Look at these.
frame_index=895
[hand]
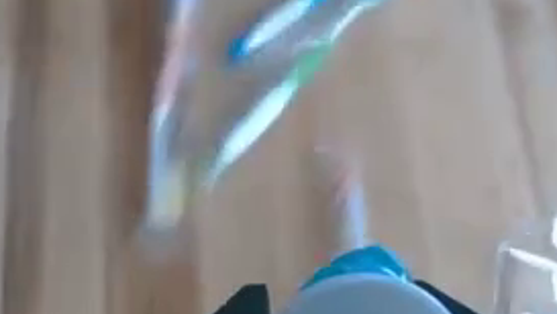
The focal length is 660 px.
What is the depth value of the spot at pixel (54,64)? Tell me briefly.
32.3cm.
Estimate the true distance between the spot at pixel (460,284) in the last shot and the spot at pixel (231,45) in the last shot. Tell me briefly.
18.6cm or so.
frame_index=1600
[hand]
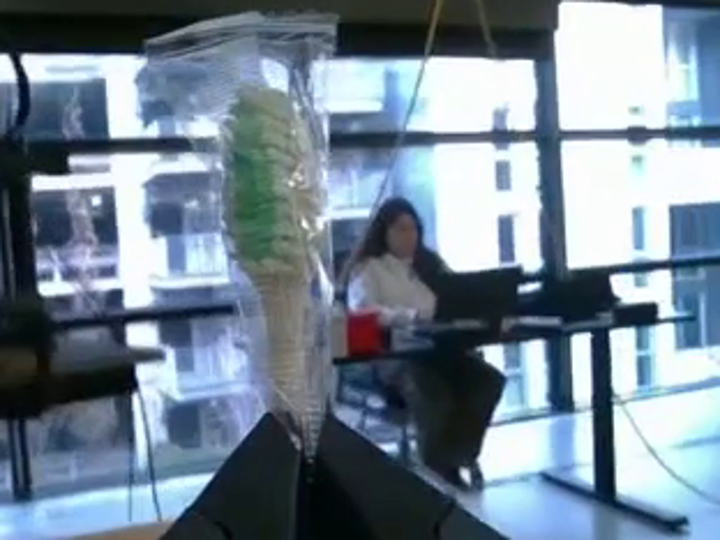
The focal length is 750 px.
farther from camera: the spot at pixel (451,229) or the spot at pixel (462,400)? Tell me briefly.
the spot at pixel (451,229)
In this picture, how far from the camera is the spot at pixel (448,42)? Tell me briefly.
It's roughly 403.0cm from the lens.
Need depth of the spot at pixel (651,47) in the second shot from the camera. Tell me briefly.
459.6cm or so.
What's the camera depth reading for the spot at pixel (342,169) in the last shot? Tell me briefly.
About 383.0cm.
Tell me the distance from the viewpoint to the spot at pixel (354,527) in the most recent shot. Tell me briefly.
The depth is 7.3cm.
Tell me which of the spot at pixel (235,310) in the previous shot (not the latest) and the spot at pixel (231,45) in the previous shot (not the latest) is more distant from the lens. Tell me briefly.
That would be the spot at pixel (231,45) in the previous shot (not the latest).
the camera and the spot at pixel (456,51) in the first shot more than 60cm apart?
no
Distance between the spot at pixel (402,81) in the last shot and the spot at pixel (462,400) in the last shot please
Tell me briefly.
Close to 178.8cm.
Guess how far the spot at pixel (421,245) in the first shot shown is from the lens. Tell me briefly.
Maybe 37.1cm.
